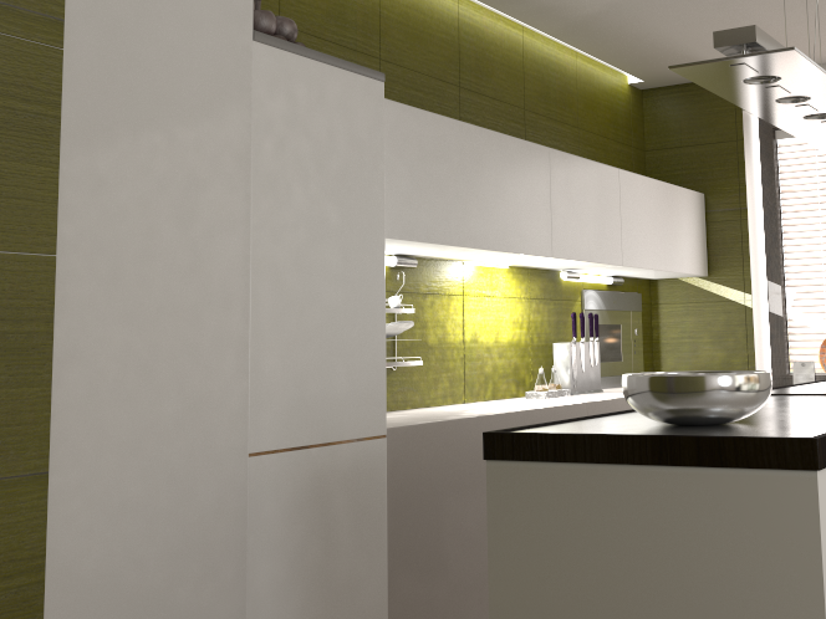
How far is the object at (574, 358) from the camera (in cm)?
472.2
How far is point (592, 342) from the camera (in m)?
4.87
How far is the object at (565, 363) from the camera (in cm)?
482.4
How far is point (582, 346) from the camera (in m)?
4.79
